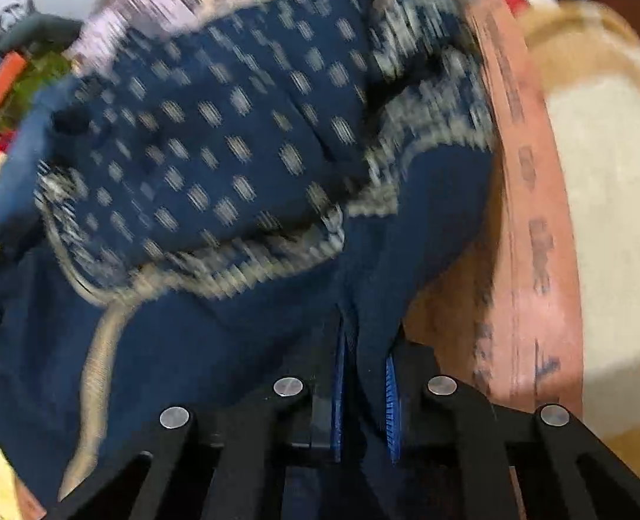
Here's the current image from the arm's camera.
Query: Which has the lower depth value, the surface at (166, 140) or the surface at (250, 433)?
Result: the surface at (250, 433)
Query: Is the surface at (381, 334) or the surface at (286, 79) the nearer one?
Result: the surface at (381, 334)
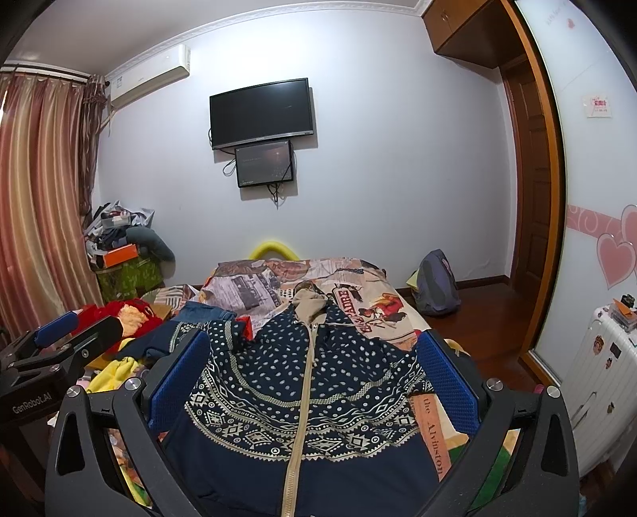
Query: Which has the lower depth value, the surface at (211, 71) or the surface at (479, 355)?
Result: the surface at (479, 355)
Query: Is the surface at (100, 245) or the surface at (331, 367) the nearer one?
Result: the surface at (331, 367)
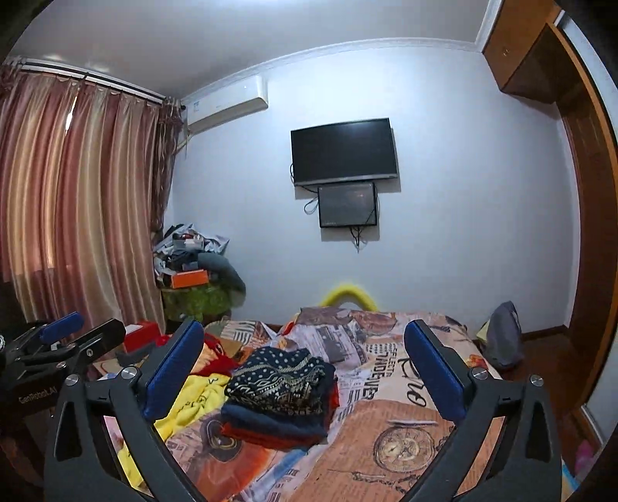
Query: Which has the lower depth value, the surface at (170, 316) or the surface at (477, 158)?
Result: the surface at (477, 158)
Query: Is the surface at (253, 105) or the surface at (294, 433) the nearer one?
Result: the surface at (294, 433)
